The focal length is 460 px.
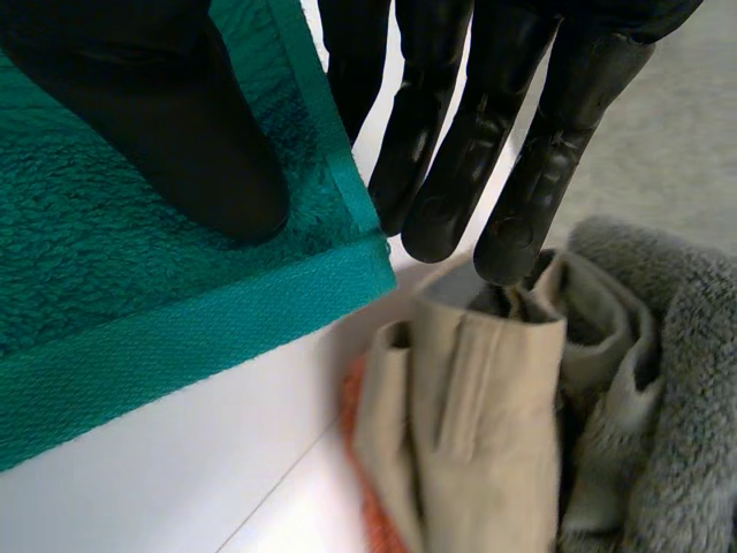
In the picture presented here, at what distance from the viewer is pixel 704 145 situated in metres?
0.46

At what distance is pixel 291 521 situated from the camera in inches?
8.33

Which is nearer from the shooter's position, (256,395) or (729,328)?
(729,328)

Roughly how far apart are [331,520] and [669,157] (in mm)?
492

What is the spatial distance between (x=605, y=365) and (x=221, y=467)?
0.16 meters

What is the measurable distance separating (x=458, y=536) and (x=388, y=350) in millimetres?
80

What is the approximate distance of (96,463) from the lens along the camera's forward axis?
5.81 inches

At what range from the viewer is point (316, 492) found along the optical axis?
22.6 cm

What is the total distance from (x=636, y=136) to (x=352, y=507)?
474mm

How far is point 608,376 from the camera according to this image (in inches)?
6.98

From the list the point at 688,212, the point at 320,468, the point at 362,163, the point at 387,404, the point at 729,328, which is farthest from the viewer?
the point at 688,212

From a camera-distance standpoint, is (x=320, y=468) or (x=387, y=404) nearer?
(x=387, y=404)

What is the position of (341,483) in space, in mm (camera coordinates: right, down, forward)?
(-12, 112, 241)

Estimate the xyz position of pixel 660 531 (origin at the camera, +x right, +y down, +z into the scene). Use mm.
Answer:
(102, 89, 155)

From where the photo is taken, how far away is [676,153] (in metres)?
0.47

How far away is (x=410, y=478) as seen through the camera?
7.79 inches

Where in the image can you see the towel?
(139, 300)

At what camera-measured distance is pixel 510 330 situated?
167 mm
